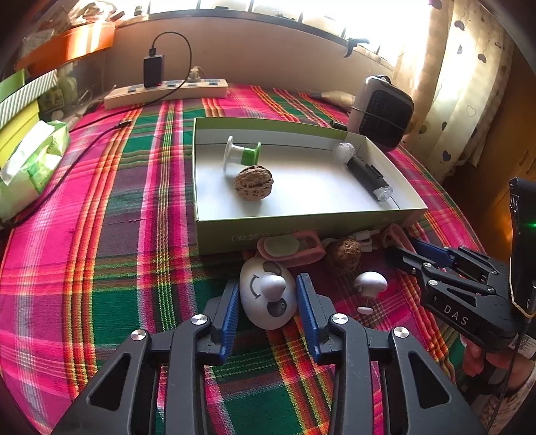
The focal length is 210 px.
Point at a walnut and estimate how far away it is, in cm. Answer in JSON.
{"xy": [254, 183], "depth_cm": 15.6}
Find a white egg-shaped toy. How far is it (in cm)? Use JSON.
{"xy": [267, 284], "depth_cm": 10.7}
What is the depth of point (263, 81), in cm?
47.0
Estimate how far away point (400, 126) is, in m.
0.29
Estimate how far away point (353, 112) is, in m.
0.30
